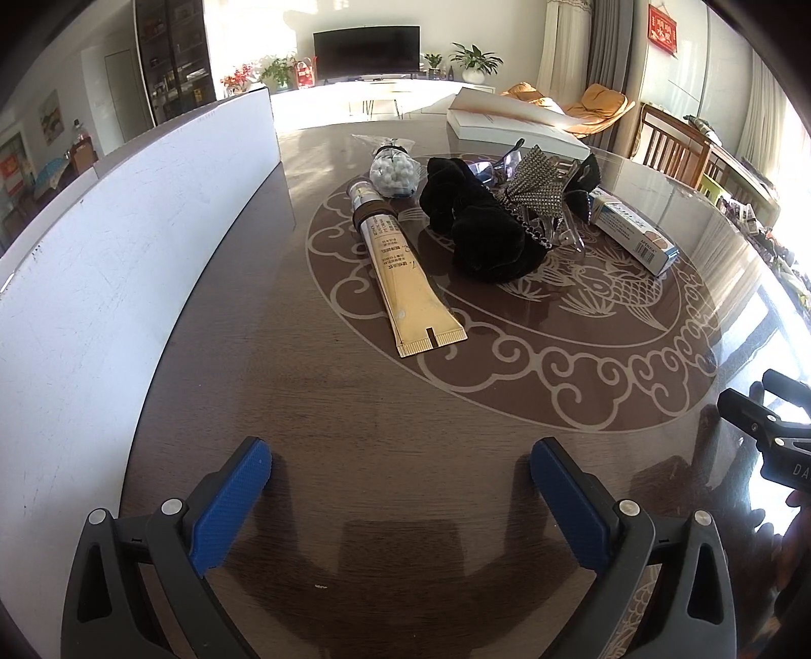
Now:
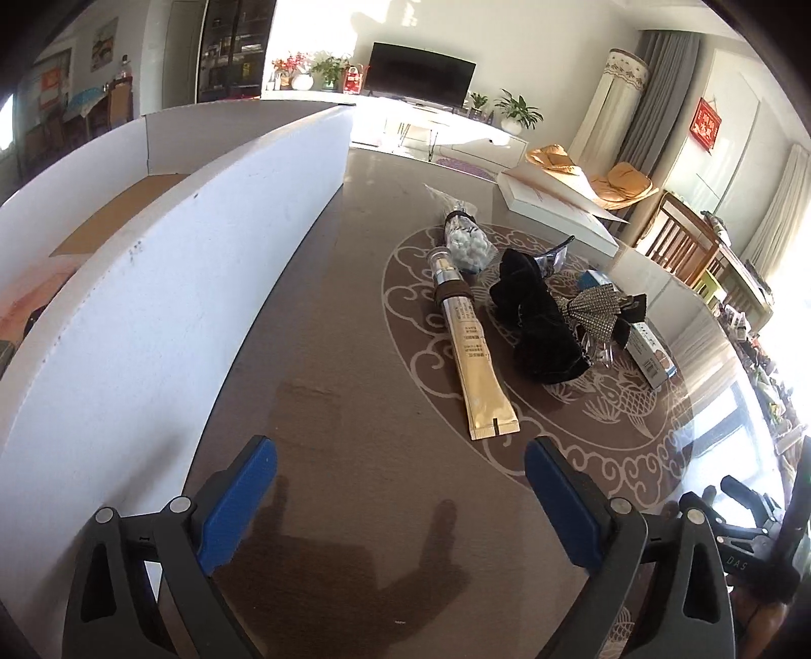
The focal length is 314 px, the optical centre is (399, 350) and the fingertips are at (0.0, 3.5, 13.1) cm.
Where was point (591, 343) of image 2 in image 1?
[545, 225]
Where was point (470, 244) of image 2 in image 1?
[393, 168]
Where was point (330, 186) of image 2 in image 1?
[260, 165]
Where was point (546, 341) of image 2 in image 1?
[477, 229]
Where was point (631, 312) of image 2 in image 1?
[587, 181]
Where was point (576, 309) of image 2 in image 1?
[515, 192]
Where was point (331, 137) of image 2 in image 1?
[243, 119]
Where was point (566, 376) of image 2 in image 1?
[520, 267]
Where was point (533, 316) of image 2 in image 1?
[463, 210]
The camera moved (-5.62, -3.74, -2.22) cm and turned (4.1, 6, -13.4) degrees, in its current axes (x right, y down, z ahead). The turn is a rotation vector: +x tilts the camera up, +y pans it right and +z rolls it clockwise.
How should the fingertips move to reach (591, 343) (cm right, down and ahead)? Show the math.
Same point in image 1: (545, 225)
Lens distortion: too large to triangulate
Depth by eye ≈ 19.5 cm
Right of the camera ≈ 13.8 cm
Down from the camera ≈ -0.5 cm
Offset = (right, down, depth) - fingertips = (13.8, -0.5, 19.5) - (0.0, 3.5, 13.1) = (13.8, -4.0, 6.4) cm
Is that point where the fingertips would close? no
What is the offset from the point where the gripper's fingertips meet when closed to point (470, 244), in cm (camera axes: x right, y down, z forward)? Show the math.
Same point in image 1: (393, 168)
Lens distortion: noticeable, but triangulation still works here
With the camera's turn undone = (393, 168) rotated by (-4.1, -6, 13.4) degrees = (399, 196)
Shift in x = 399 - 470 = -71 px
Pixels from centre = 399 - 399 = 0 px
Depth = (focal length · move right - pixels from centre · move ahead) / shift = (314 · (-5.62) - 0 · (-2.22)) / (-71) = (-1764.68 - 0) / (-71) = -1764.68 / (-71) = 24.9 cm
Right of the camera ≈ 6.0 cm
Down from the camera ≈ -8.9 cm
Offset = (right, down, depth) - fingertips = (6.0, -8.9, 24.9) - (0.0, 3.5, 13.1) = (6.0, -12.4, 11.8) cm
Is that point where the fingertips would close? no
